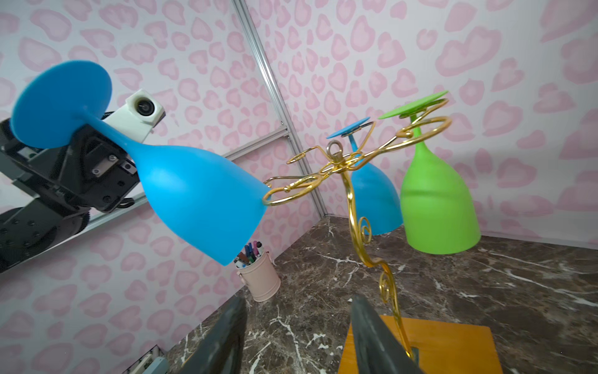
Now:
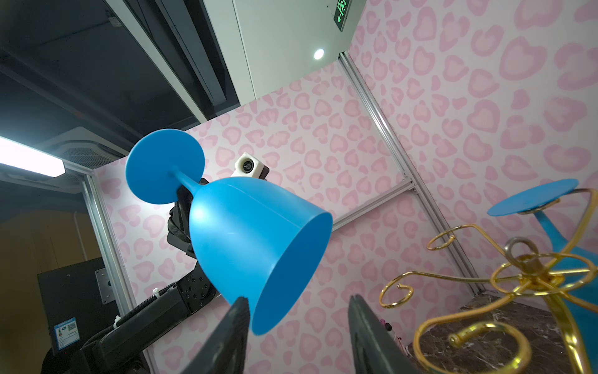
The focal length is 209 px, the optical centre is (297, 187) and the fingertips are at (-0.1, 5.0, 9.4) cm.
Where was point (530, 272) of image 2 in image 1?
[337, 161]
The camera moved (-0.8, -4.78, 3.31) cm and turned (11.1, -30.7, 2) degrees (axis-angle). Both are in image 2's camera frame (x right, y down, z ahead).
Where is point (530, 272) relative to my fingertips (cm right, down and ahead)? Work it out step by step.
Same point in image 1: (337, 161)
Lens distortion: small, but non-square pixels can throw off triangulation
Estimated depth: about 15.7 cm
Right of the camera: about 17.6 cm
Down from the camera: about 5.9 cm
Offset = (right, down, depth) - fingertips = (17.6, 5.9, 15.7) - (-0.1, 5.0, 9.4) = (17.7, 0.9, 6.3) cm
If I closed now, would that point be between the fingertips? no
